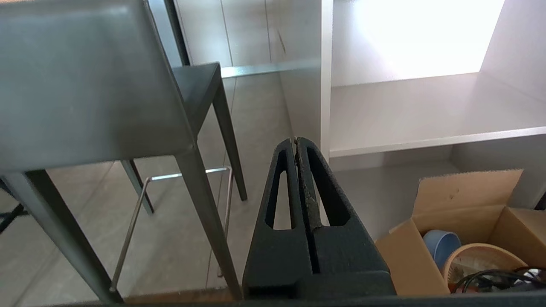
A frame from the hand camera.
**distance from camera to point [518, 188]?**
roughly 76.3 cm

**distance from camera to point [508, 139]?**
roughly 77.4 cm

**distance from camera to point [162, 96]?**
roughly 44.1 cm

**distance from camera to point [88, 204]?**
roughly 121.0 cm

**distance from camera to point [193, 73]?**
roughly 73.6 cm

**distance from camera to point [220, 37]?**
roughly 211.1 cm

